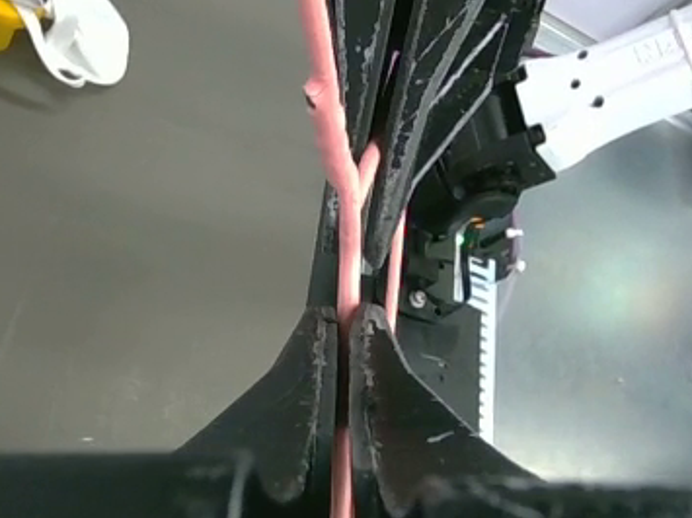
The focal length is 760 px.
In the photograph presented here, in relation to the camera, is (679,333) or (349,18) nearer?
(349,18)

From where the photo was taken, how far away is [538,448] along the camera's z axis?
60.8 centimetres

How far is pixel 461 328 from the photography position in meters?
0.61

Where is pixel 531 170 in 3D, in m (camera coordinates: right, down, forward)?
(0.124, -0.060, 0.508)

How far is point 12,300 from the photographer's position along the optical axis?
44.5 cm

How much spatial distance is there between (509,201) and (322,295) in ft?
0.48

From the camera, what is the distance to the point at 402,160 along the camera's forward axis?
17.5cm

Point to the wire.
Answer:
(334, 148)

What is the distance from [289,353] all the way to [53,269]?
385mm

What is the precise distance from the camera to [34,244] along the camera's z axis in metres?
0.46

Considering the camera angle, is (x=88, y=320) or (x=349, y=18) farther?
(x=88, y=320)

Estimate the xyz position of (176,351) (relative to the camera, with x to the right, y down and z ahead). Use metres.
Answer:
(-0.108, 0.058, 0.487)

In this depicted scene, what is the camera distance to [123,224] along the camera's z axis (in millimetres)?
498

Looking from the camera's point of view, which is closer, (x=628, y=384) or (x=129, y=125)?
(x=129, y=125)

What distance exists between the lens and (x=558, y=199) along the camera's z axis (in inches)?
28.83

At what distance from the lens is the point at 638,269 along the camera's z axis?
759mm

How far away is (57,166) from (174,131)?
89mm

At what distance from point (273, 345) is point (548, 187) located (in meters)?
0.34
